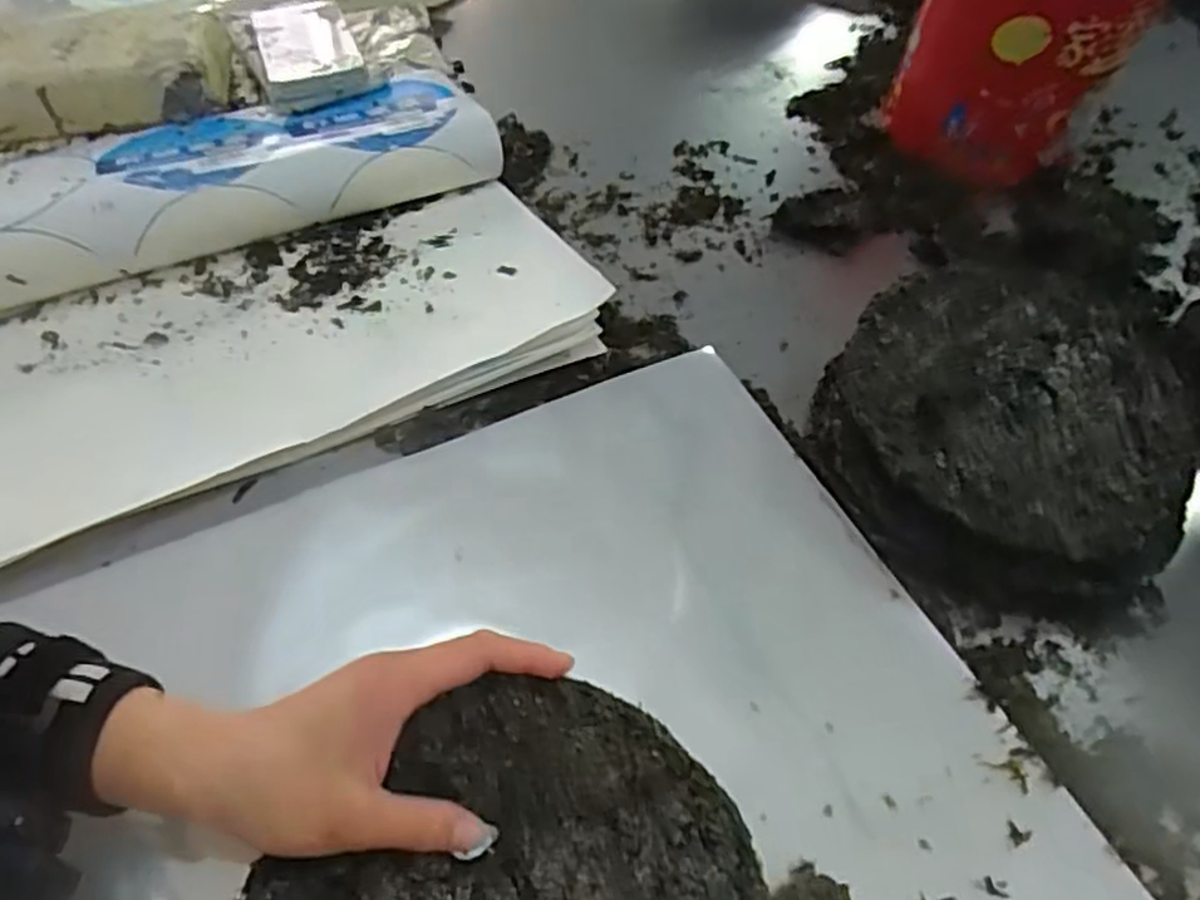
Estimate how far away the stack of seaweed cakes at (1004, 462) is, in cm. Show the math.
Edges: (807, 435), (1198, 435)
Actual size ≈ 23.2 cm
Size in pixels = 1198 − 807 = 391 px
Focal length ≈ 810 px
Distance from the camera = focal length × actual size / size in pixels = 810 × 23.2 / 391 = 48.1 cm
